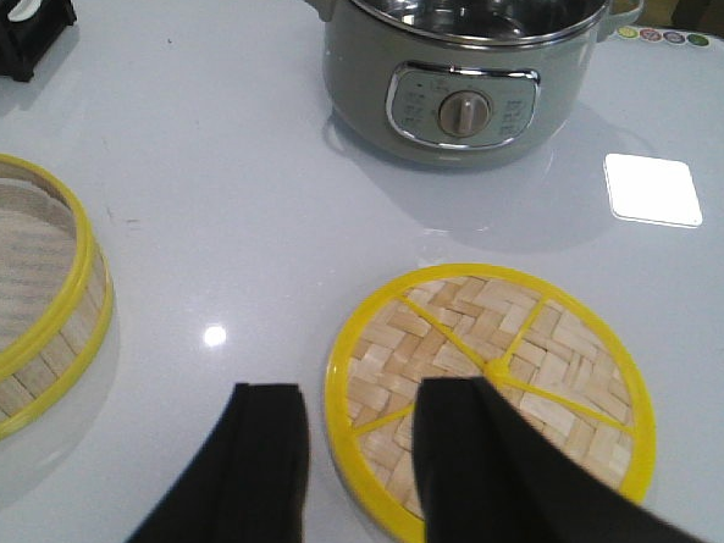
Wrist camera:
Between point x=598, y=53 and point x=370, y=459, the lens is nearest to point x=370, y=459.
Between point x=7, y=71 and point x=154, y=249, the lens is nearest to point x=154, y=249.
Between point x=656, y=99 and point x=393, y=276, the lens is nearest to point x=393, y=276.
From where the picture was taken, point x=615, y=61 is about 69cm away.
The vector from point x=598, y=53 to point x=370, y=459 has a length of 56cm.
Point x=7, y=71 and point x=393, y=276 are 44cm apart.
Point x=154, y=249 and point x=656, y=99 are 54cm apart.
